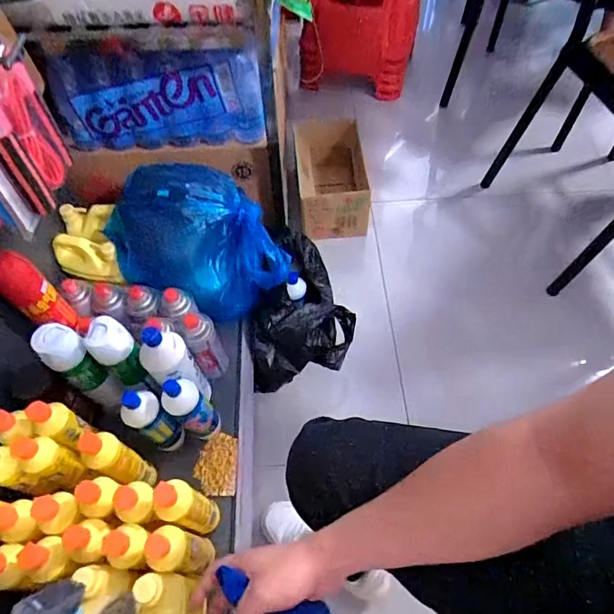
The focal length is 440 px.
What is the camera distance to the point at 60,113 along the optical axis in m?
0.86

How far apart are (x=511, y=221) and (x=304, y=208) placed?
73.1 centimetres

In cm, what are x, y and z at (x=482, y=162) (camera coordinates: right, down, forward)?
(58.8, -48.3, 148.0)

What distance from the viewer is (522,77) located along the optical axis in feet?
6.91

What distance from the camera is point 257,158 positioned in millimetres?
971

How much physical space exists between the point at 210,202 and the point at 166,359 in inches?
11.42

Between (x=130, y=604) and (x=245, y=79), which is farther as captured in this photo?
(x=245, y=79)

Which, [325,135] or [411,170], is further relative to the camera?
[411,170]

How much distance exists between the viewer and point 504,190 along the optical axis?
1428 mm

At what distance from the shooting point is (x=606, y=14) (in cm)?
113.4

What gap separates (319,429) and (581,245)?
1.36 metres

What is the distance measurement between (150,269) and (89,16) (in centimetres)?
41.9

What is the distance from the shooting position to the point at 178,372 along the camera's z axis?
0.73 m

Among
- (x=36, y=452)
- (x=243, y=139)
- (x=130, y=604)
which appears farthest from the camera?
(x=243, y=139)

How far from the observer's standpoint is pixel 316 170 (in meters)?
1.40

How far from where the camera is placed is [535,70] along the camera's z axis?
7.185 feet

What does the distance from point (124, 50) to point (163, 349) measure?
528 millimetres

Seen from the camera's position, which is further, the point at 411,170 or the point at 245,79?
the point at 411,170

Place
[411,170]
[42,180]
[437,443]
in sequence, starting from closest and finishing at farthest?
[437,443] < [42,180] < [411,170]

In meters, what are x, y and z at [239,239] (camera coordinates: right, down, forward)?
(-0.126, -0.126, 0.822)

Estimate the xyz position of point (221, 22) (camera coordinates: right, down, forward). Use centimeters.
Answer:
(-14.4, -47.7, 73.9)

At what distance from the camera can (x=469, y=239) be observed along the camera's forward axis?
57.62 inches

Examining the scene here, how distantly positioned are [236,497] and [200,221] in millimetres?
501
